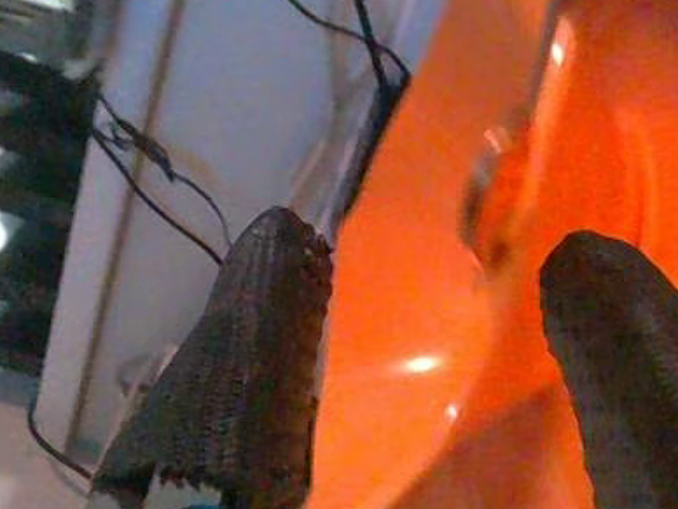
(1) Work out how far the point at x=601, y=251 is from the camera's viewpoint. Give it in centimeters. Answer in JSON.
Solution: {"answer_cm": 8.9}
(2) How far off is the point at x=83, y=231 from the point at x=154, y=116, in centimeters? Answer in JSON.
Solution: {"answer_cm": 12.0}
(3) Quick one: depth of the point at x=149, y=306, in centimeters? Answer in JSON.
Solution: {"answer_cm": 66.1}
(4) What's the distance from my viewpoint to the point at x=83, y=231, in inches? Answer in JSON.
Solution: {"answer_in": 23.6}
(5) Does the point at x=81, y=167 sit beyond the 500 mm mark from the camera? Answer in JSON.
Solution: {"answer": true}
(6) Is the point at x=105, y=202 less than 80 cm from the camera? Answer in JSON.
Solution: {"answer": true}
